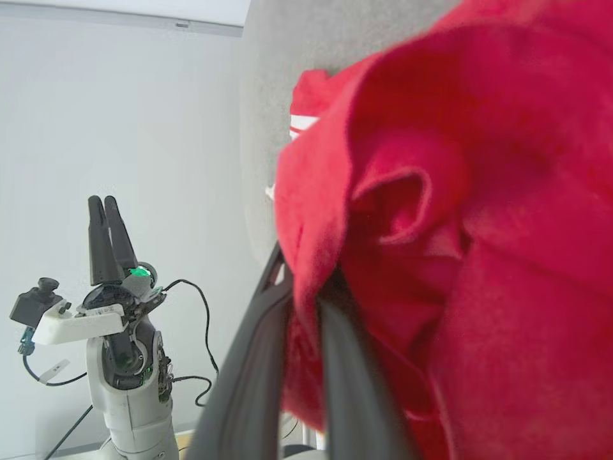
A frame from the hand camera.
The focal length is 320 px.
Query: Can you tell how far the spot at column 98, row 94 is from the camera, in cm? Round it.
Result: 81cm
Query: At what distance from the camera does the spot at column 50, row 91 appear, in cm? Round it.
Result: 75cm
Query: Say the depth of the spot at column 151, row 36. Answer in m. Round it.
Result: 0.85m
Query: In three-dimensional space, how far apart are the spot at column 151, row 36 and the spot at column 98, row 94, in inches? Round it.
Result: 9in
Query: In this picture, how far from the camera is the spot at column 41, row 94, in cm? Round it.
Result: 73cm
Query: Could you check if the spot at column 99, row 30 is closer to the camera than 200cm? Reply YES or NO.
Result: YES
